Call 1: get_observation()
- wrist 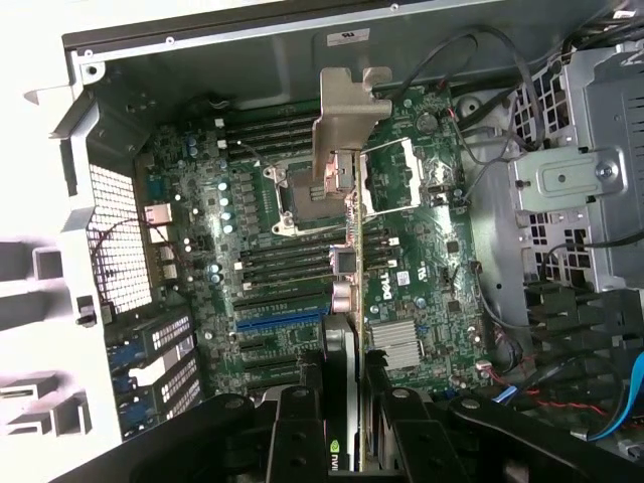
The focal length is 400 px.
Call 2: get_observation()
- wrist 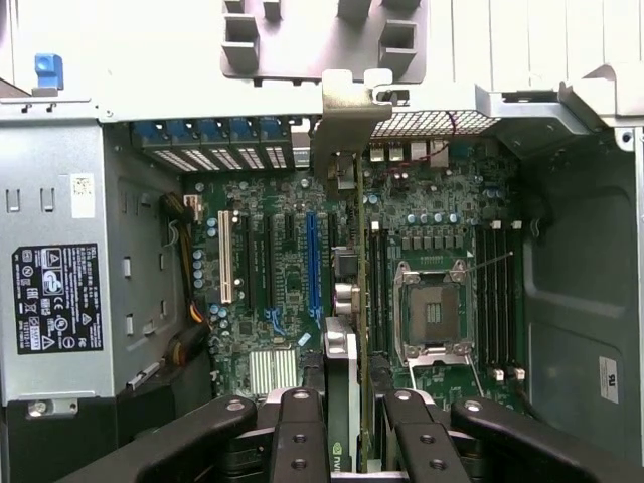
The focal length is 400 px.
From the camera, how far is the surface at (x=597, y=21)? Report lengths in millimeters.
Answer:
about 409 millimetres
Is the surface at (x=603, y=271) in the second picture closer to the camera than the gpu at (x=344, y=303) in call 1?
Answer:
no
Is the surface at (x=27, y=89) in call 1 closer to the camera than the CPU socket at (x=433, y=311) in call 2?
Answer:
yes
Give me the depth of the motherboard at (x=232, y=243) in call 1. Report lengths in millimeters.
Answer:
about 386 millimetres
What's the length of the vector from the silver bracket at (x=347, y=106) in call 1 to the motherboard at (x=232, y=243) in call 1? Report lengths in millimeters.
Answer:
about 274 millimetres
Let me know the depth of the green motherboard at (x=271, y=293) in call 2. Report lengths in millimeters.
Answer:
about 377 millimetres
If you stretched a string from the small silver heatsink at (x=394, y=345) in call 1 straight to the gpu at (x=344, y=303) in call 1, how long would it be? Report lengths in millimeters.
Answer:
about 248 millimetres
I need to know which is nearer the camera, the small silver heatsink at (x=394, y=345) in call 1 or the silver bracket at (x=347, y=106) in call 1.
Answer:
the silver bracket
